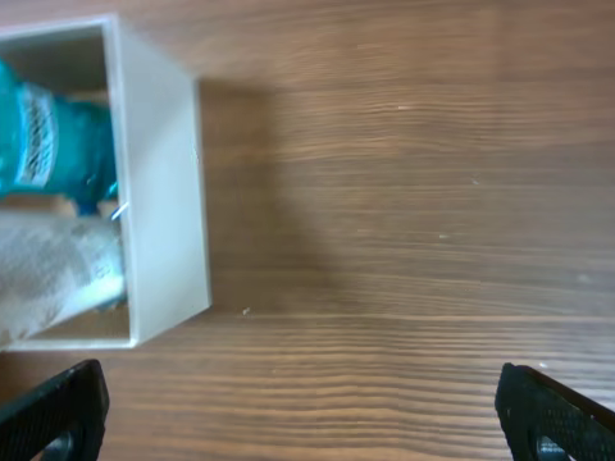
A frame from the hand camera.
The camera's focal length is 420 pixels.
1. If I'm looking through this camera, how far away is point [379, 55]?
11.9 inches.
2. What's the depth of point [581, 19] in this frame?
10.9 inches.
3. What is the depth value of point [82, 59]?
11.0 inches.
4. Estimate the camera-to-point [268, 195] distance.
12.7 inches.
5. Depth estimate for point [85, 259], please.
8.7 inches.
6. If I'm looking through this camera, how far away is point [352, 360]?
12.4 inches.
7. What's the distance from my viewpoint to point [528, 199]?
11.3 inches.
